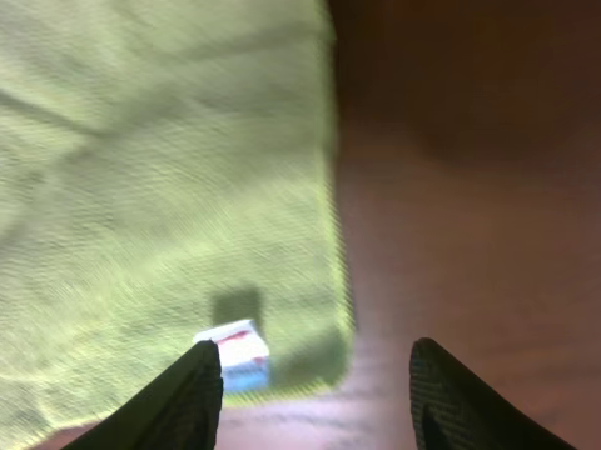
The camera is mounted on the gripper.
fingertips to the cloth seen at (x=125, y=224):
Left 7 cm, then up 0 cm, then forward 7 cm.
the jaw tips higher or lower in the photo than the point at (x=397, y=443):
Higher.
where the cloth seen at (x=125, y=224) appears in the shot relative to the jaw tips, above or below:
Above.
